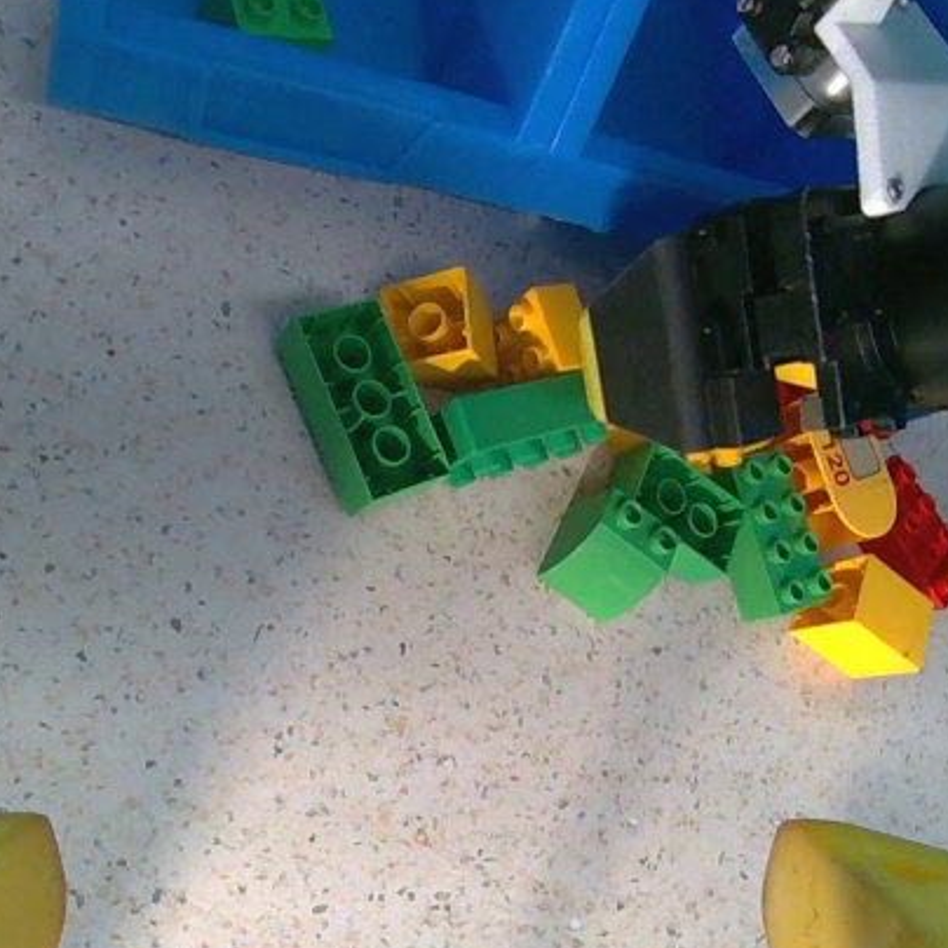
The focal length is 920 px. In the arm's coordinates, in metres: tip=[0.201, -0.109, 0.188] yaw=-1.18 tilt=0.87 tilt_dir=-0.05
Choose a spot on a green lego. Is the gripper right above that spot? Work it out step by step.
Green lego: at (376, 437)
Where the gripper would land: (119, 823)
Error right in the image ~ 0.064 m
Error up in the image ~ 0.116 m
Image right, in the arm's axes = (cos(yaw), sin(yaw)) = (cos(-1.18), sin(-1.18)) = (0.381, -0.925)
Image up, in the arm's axes = (-sin(yaw), cos(yaw)) = (0.925, 0.381)
Move = error right * image right + error up * image up = 0.064 * (0.381, -0.925) + 0.116 * (0.925, 0.381) = (0.132, -0.015) m
New position = tip + move = (0.201, -0.109) + (0.132, -0.015) = (0.333, -0.124) m
Length of the move = sqrt(0.132**2 + (-0.015)**2) = 0.133 m
Lined up (within 0.02 m)? 0.133 >= 0.02, so no
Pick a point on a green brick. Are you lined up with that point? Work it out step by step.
Green brick: at (510, 428)
Where the gripper would land: (119, 823)
Error right in the image ~ 0.105 m
Error up in the image ~ 0.122 m
Image right, in the arm's axes = (cos(yaw), sin(yaw)) = (cos(-1.18), sin(-1.18)) = (0.381, -0.925)
Image up, in the arm's axes = (-sin(yaw), cos(yaw)) = (0.925, 0.381)
Move = error right * image right + error up * image up = 0.105 * (0.381, -0.925) + 0.122 * (0.925, 0.381) = (0.153, -0.051) m
New position = tip + move = (0.201, -0.109) + (0.153, -0.051) = (0.354, -0.160) m
Length of the move = sqrt(0.153**2 + (-0.051)**2) = 0.161 m
Lined up (within 0.02 m)? 0.161 >= 0.02, so no
